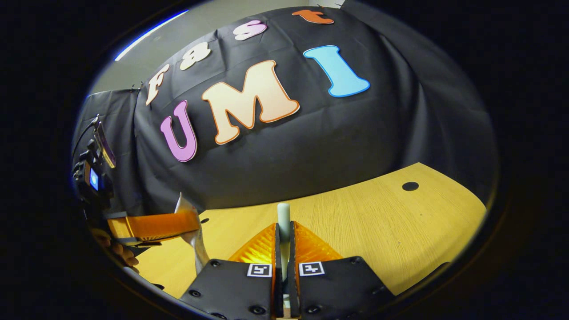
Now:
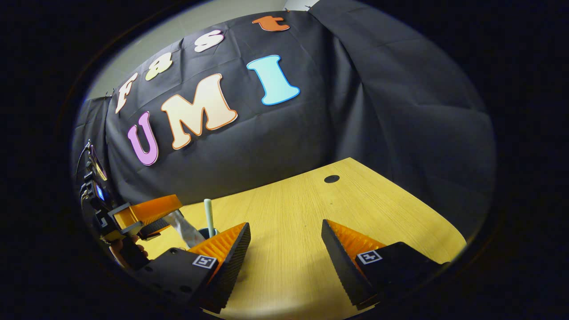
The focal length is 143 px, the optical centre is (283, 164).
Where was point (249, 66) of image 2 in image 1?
[306, 54]
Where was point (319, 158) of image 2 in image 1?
[389, 162]
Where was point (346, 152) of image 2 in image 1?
[414, 157]
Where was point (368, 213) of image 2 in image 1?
[454, 224]
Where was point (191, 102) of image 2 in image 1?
[240, 90]
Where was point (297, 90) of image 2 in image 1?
[366, 83]
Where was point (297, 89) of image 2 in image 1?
[366, 82]
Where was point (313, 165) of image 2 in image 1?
[383, 170]
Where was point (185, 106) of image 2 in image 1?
[233, 94]
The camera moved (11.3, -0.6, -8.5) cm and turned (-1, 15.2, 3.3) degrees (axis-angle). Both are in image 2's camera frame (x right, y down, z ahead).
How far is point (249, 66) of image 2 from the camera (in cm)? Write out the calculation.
Same point in image 1: (306, 54)
Lens distortion: too large to triangulate
Estimated depth ≈ 49.3 cm
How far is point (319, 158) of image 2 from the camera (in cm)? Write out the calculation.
Same point in image 1: (389, 162)
Lens distortion: too large to triangulate
Estimated depth ≈ 60.1 cm
